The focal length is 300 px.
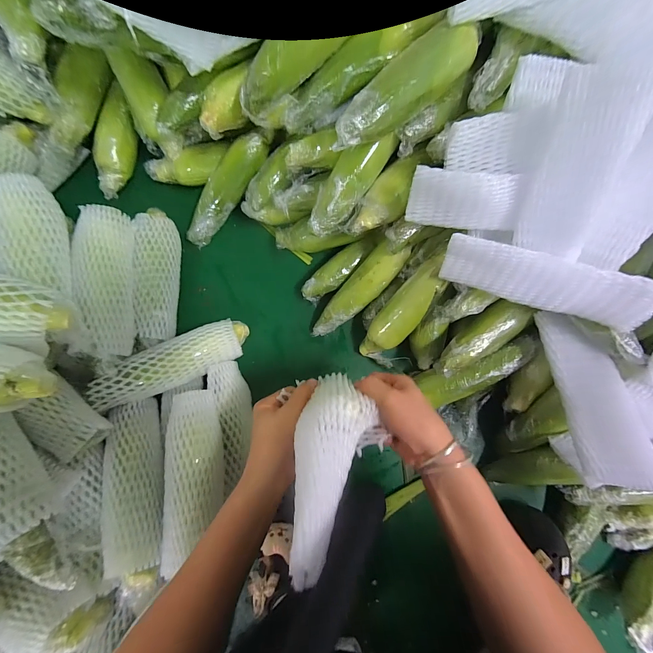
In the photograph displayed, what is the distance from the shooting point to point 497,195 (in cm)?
31.6

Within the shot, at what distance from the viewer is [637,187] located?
0.27 metres

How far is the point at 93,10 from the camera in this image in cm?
31.2

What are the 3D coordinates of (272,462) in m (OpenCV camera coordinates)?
(-0.054, 0.136, 0.301)

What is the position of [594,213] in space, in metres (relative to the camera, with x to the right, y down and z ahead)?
(0.264, -0.111, 0.286)

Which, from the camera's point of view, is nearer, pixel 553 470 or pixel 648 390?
pixel 648 390

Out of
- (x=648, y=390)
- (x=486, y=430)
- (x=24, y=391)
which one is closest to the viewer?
(x=24, y=391)

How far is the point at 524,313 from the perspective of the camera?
0.41m

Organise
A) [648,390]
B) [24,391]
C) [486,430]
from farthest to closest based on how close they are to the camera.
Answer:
[486,430]
[648,390]
[24,391]

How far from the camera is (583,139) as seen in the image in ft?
0.85

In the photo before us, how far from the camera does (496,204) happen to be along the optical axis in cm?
32.2

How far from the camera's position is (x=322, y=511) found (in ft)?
0.73

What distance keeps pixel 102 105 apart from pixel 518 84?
60.2 cm

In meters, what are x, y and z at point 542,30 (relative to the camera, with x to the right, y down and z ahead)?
(0.234, -0.320, 0.314)

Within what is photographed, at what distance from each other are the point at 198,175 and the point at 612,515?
0.84 m

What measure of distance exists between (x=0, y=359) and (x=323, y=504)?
0.33 m

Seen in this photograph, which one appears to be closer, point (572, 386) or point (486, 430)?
point (572, 386)

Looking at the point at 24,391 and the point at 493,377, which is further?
the point at 493,377

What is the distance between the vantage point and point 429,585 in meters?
0.49

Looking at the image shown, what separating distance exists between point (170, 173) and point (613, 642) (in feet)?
3.32

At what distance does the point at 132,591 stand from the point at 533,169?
0.64 m

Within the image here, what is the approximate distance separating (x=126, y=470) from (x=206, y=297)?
0.894 feet

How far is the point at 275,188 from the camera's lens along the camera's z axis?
453 mm
